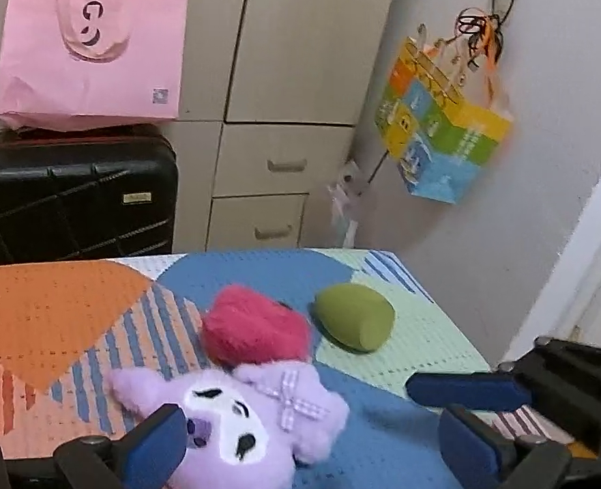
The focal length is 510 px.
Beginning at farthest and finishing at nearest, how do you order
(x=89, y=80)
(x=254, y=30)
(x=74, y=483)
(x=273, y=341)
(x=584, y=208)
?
(x=254, y=30), (x=89, y=80), (x=584, y=208), (x=273, y=341), (x=74, y=483)

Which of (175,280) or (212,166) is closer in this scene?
(175,280)

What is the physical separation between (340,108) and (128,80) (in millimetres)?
560

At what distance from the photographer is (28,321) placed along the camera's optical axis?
0.921ft

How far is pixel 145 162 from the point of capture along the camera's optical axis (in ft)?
2.680

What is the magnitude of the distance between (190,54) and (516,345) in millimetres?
827

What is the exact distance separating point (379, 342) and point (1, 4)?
33.91 inches

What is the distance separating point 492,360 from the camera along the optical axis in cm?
86.1

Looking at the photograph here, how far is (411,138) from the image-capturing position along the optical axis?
35.09 inches

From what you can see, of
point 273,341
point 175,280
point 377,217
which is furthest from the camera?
point 377,217

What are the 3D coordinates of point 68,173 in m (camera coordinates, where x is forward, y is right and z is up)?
(0.750, -0.368, 0.119)

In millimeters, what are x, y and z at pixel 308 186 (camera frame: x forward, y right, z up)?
(1289, 19, 149)

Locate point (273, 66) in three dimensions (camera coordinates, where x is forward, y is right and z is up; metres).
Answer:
(1.056, -0.059, 0.385)

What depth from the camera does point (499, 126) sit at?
78.8 centimetres

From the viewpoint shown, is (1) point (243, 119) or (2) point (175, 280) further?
(1) point (243, 119)

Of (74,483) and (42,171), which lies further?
(42,171)

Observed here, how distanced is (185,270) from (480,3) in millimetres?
816

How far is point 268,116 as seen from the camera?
1122mm

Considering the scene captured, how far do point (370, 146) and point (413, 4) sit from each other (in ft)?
1.194

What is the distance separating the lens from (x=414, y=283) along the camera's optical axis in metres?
0.426

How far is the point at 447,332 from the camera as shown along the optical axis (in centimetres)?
37.3

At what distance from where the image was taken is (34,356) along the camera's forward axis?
0.258 m

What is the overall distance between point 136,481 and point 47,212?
2.503ft
